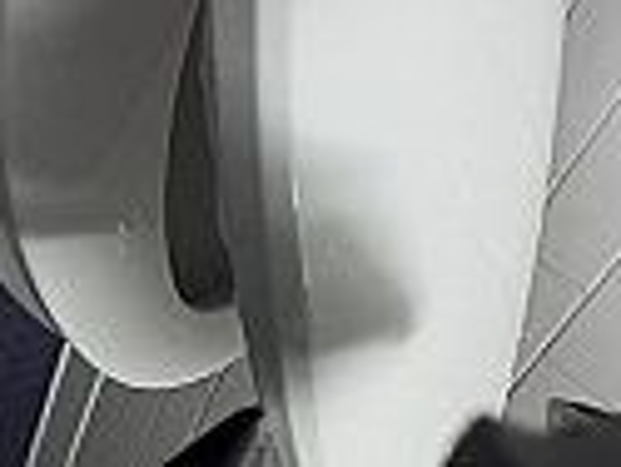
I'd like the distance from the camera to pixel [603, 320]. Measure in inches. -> I'd estimate 14.3in.
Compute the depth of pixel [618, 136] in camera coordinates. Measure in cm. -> Roughly 33.5cm from the viewpoint.
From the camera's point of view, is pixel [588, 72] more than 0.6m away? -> nope
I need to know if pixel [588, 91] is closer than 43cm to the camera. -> yep
